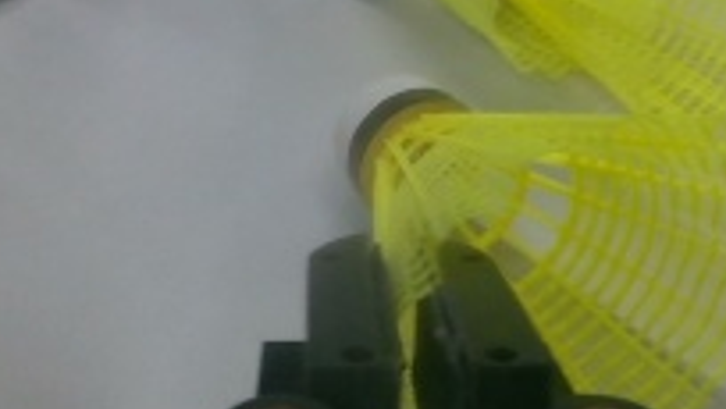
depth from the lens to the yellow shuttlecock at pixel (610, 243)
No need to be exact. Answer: 14 centimetres, roughly.
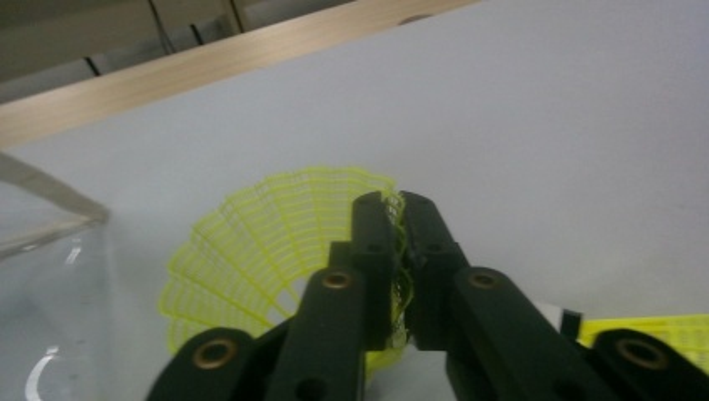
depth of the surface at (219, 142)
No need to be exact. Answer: 23 centimetres, roughly.
